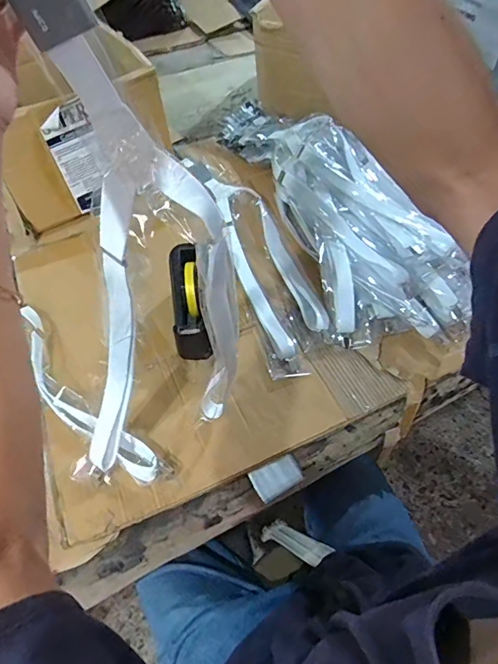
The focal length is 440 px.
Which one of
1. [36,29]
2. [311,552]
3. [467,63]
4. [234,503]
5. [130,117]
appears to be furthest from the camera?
[311,552]

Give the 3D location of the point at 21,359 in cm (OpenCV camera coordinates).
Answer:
(-13.0, 1.6, 25.1)

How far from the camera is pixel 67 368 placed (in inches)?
28.24

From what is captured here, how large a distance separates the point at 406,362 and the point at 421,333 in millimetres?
51

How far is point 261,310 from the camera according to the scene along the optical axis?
2.475ft

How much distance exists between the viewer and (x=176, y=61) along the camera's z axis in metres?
1.43

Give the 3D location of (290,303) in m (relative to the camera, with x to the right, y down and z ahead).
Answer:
(0.071, -0.050, 0.759)

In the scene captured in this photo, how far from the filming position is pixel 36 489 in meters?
0.25

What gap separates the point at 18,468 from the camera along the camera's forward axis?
23.6cm

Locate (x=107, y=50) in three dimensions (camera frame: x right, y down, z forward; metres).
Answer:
(-0.292, -0.581, 0.904)

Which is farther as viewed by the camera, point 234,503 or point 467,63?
point 234,503

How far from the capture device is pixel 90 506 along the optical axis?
57.2cm

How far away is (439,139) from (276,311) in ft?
1.71

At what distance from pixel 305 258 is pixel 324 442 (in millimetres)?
350

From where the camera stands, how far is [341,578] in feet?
1.90

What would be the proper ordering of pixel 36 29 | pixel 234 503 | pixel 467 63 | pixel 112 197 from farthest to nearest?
pixel 234 503 → pixel 112 197 → pixel 36 29 → pixel 467 63

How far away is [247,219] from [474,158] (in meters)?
0.65

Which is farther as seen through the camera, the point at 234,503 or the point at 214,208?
the point at 234,503

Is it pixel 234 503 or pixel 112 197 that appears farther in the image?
pixel 234 503

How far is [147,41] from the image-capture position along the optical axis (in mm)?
1598

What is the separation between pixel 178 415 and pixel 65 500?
18.4cm

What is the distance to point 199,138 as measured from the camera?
1.11 metres

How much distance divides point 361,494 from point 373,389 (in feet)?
0.64
